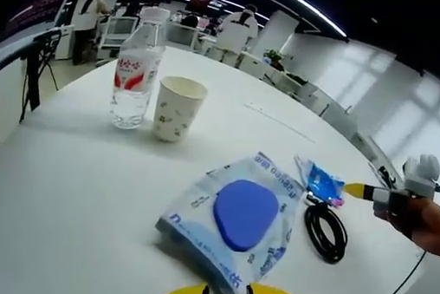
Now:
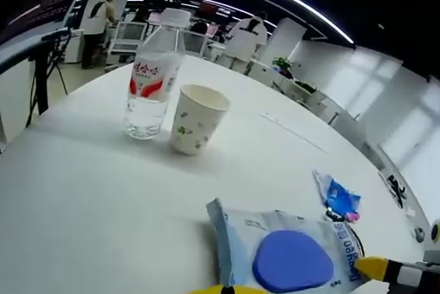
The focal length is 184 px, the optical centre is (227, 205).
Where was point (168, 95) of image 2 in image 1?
[149, 87]
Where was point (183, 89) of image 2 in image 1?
[162, 81]
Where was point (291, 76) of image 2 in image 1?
[282, 68]
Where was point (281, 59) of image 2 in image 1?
[273, 51]
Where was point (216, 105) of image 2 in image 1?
[192, 94]
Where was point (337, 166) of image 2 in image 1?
[323, 154]
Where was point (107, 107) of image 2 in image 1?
[95, 101]
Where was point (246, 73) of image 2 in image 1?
[237, 65]
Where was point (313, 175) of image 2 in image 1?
[295, 160]
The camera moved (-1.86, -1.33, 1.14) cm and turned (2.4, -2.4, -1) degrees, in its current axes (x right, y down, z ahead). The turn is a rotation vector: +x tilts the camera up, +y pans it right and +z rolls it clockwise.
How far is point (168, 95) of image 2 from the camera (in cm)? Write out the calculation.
In image 1: (149, 87)
Lens distortion: too large to triangulate
Depth ≈ 18.9 cm
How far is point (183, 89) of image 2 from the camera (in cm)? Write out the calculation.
In image 1: (162, 81)
Lens distortion: too large to triangulate
Depth ≈ 18.5 cm
